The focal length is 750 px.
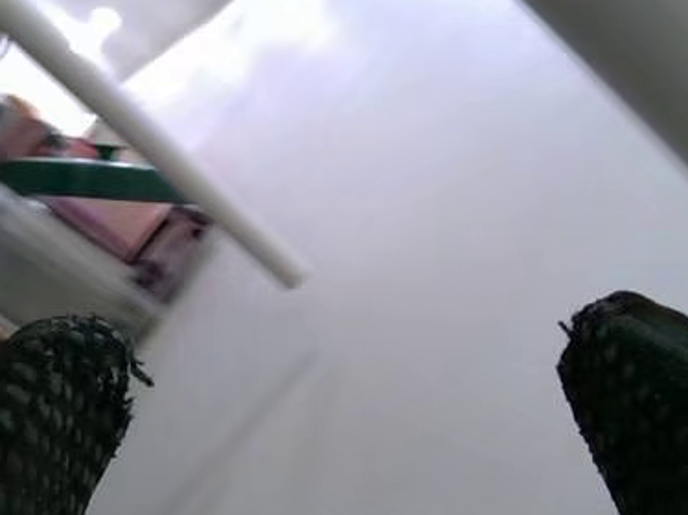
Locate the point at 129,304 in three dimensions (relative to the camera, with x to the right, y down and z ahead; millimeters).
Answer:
(-276, 60, 938)

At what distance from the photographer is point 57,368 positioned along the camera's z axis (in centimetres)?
7.6

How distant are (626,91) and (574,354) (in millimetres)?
64

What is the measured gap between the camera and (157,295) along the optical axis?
967 mm

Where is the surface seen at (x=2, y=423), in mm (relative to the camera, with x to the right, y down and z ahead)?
(-33, 16, 68)

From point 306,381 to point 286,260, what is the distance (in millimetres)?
104

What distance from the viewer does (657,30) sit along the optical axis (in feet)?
0.43

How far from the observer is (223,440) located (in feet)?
2.10

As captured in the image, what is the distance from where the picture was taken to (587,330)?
0.09 m

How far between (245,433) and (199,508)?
0.241 ft

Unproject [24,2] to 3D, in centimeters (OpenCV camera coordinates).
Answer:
(-24.8, -19.8, 57.0)

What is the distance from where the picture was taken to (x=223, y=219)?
62.4cm

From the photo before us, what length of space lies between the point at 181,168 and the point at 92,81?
3.81 inches

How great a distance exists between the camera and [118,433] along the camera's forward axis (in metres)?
0.09

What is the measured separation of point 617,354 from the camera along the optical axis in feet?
0.29

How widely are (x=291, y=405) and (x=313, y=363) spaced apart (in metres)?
0.04

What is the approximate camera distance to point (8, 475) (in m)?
0.07
